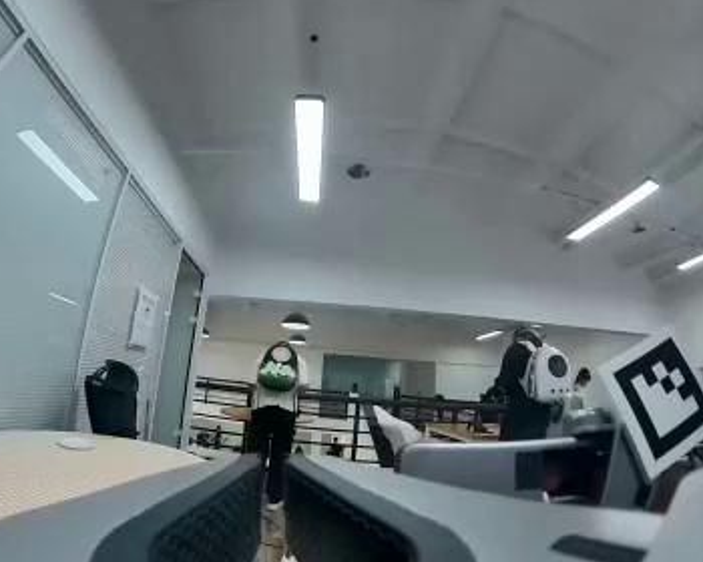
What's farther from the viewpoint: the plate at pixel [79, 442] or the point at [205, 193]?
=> The point at [205, 193] is further away.
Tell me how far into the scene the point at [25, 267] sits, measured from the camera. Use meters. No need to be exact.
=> The depth is 0.81 m.
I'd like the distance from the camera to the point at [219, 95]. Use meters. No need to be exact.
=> Approximately 2.40 m.
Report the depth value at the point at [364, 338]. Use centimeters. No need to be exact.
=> It's roughly 540 cm from the lens.
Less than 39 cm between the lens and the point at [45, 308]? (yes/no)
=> No.
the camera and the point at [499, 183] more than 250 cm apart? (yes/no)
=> Yes.
